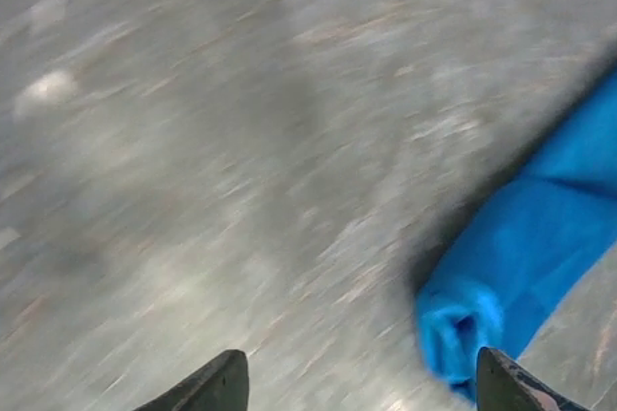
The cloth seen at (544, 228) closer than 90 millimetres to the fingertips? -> No.
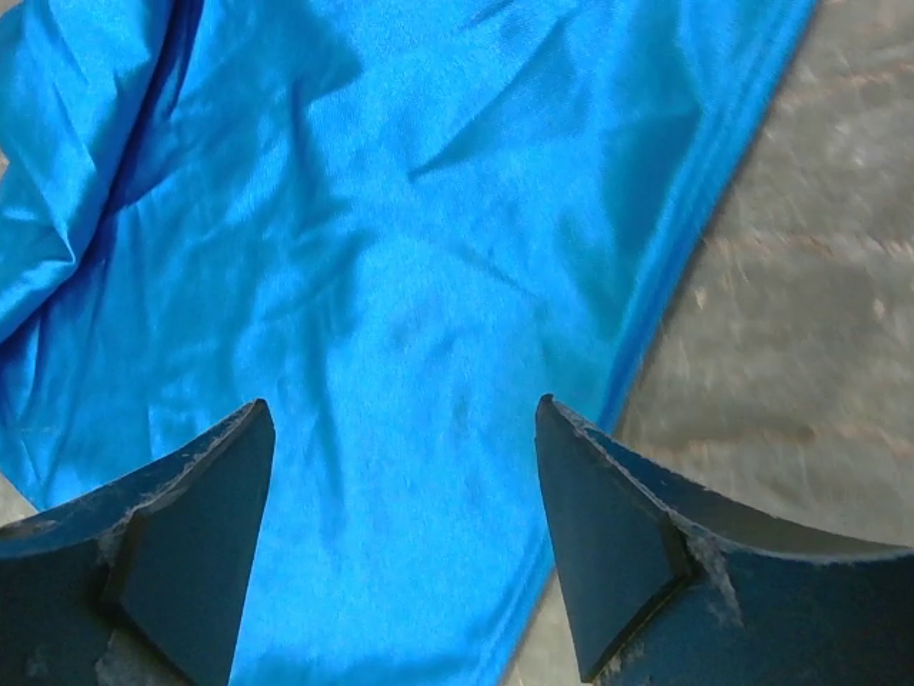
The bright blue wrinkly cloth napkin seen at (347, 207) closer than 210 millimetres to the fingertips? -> Yes.
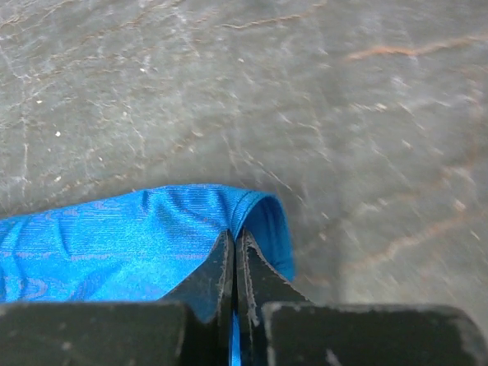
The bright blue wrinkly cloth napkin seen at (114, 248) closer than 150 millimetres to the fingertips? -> Yes.
